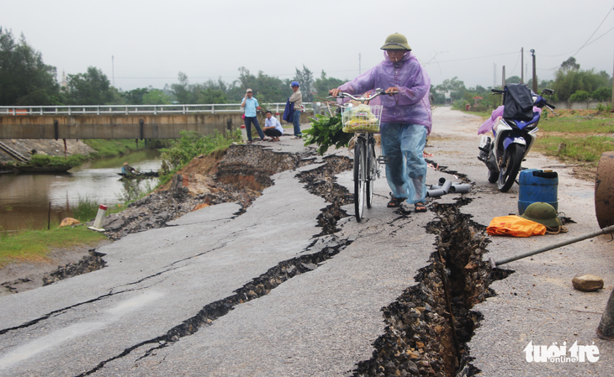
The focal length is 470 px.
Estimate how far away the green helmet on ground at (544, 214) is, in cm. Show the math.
Edges: (524, 210), (562, 224)
Real span ≈ 37.9 cm
Span in the image = √((562 − 524)² + (224 − 210)²) = 40 px
Distance from the camera = focal length × real span ÷ span in the image = 470 × 37.9 ÷ 40 = 445.3 cm
